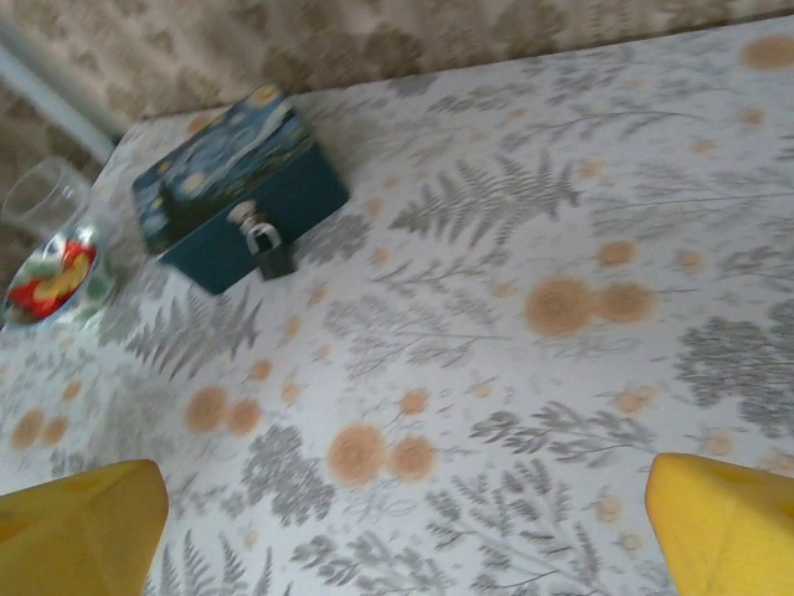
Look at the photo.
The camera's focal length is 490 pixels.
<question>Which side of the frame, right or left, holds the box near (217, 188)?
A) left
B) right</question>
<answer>A</answer>
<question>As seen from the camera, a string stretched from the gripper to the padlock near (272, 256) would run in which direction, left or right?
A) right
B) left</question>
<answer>B</answer>
